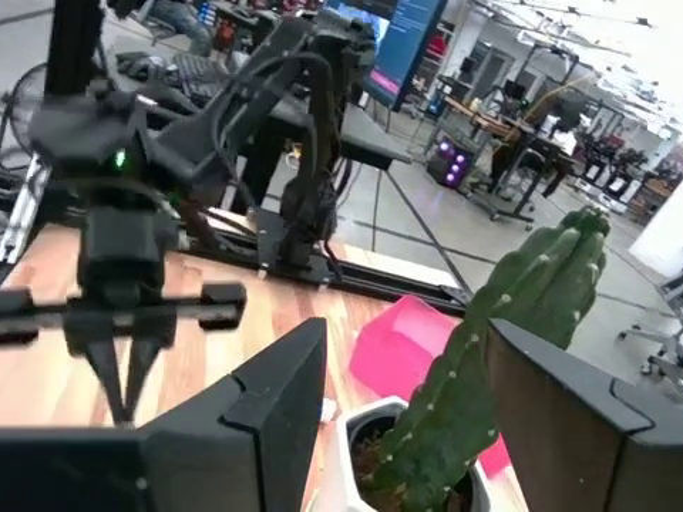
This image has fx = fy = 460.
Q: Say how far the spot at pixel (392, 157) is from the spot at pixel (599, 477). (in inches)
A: 50.8 in
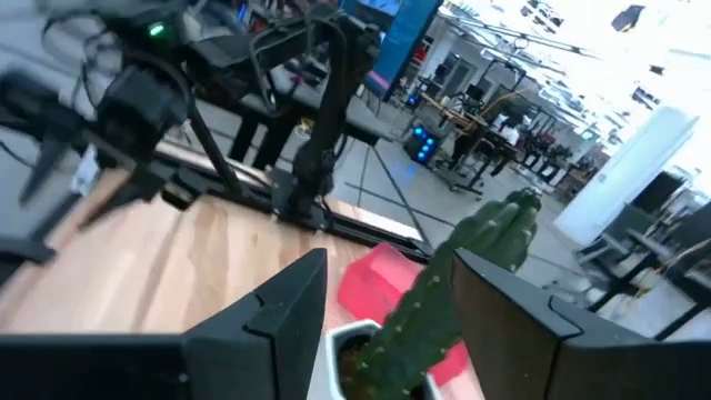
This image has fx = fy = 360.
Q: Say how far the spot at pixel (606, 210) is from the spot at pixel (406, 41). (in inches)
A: 201.2 in
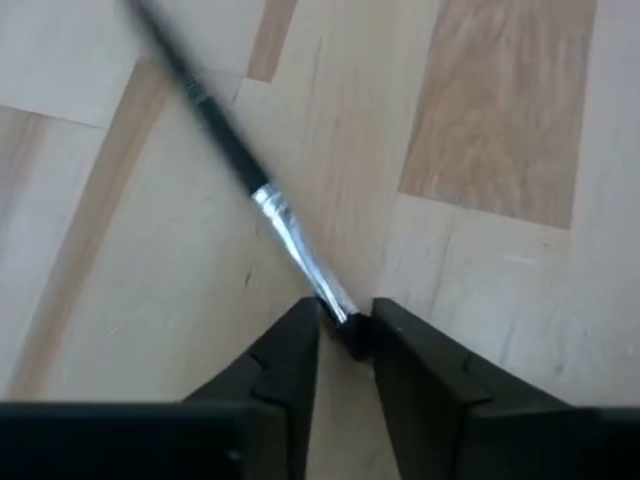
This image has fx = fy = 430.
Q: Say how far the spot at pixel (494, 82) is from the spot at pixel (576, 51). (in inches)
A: 1.0 in
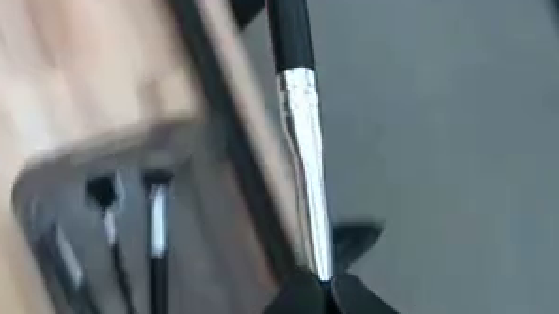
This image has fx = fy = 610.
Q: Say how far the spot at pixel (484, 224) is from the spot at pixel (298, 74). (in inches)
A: 63.5 in
